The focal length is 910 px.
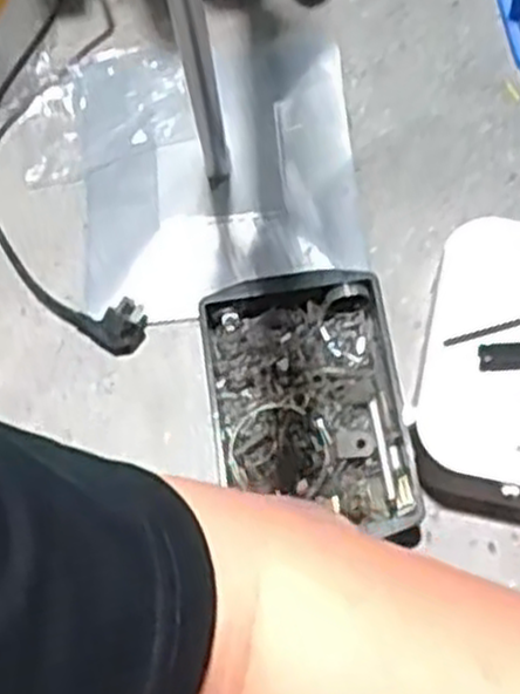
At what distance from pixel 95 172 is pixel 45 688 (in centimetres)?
85.2

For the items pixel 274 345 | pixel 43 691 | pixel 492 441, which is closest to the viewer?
pixel 43 691

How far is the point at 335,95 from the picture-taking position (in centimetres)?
102.3

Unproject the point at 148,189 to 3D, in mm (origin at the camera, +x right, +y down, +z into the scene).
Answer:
(-121, -171, 976)

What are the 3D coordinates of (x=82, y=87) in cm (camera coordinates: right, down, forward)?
(-20.6, -30.0, 103.5)

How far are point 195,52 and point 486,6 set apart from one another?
1.456ft

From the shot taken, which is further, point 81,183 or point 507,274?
point 81,183

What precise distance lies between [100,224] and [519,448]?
0.492m

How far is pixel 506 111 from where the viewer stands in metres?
1.017

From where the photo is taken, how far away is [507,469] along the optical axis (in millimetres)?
778

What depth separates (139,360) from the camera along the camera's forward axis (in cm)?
95.0

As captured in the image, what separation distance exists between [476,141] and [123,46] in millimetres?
431

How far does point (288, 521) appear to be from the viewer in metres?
0.272

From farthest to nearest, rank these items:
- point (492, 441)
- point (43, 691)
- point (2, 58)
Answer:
point (2, 58) > point (492, 441) > point (43, 691)

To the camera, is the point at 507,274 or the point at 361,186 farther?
the point at 361,186

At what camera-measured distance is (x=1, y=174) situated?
1.011m

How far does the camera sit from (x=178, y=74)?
101.3 cm

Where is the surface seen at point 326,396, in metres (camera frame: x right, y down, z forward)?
(0.062, 0.046, 0.858)

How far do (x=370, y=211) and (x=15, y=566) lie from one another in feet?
2.659

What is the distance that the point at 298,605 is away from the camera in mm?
253

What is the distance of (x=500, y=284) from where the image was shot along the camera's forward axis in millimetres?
815

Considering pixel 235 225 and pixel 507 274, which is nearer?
pixel 507 274

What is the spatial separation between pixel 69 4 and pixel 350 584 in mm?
997
